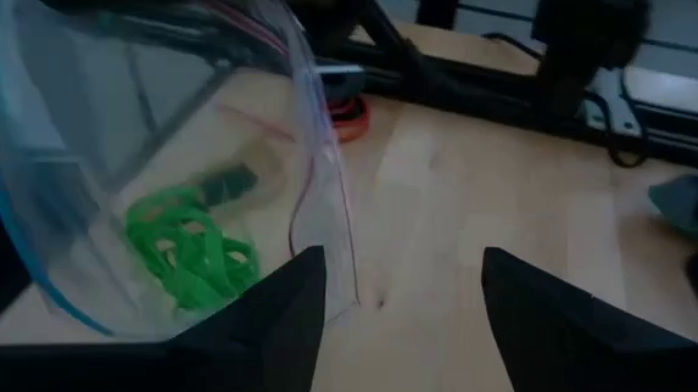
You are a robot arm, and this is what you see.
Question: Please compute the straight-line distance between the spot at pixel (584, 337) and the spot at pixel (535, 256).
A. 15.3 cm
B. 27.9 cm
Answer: B. 27.9 cm

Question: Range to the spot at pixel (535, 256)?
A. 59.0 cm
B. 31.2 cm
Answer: B. 31.2 cm

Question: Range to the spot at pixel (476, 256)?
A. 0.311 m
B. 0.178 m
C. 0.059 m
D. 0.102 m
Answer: A. 0.311 m

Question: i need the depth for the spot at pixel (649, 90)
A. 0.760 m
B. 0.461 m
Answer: B. 0.461 m

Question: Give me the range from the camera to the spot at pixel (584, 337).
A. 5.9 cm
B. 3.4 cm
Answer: A. 5.9 cm

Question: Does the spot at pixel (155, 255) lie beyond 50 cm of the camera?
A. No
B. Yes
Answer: A. No

